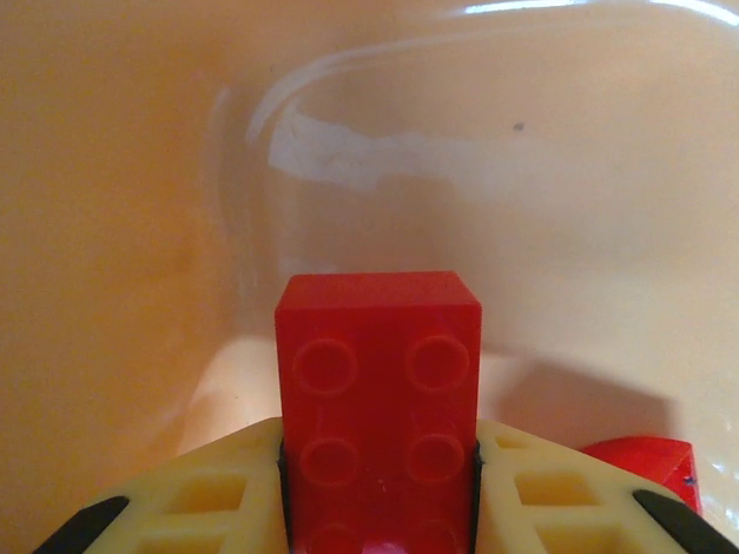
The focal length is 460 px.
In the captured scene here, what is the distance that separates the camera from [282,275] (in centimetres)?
11.2

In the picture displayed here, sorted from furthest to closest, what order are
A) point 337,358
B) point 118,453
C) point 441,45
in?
1. point 118,453
2. point 441,45
3. point 337,358

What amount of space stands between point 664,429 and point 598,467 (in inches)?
2.28

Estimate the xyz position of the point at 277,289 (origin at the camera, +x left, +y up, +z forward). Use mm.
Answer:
(23, -3, 113)

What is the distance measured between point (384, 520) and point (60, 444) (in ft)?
0.309

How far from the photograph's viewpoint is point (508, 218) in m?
0.107

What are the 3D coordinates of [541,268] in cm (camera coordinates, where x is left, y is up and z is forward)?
(-4.1, 0.2, 10.9)

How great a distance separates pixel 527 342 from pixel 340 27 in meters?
0.083

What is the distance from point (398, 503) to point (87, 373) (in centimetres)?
8.8

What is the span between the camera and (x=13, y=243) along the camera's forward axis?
0.370 ft

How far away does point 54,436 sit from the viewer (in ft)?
0.393

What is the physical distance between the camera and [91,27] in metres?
0.103

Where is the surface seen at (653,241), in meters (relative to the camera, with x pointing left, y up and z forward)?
(-0.066, 0.008, 0.105)

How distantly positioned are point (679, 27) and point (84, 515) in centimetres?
13.6

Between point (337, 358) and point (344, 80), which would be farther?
point (344, 80)

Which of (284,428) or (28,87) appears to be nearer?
(284,428)

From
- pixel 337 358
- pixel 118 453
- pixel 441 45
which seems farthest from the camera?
pixel 118 453

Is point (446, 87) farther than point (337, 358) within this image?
Yes

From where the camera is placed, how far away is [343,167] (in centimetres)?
10.7

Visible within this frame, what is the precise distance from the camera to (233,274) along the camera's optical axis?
0.111m

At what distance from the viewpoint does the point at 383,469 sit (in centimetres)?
7.6

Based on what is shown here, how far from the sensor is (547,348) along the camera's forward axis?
11.2 centimetres

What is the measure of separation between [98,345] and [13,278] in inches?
1.04
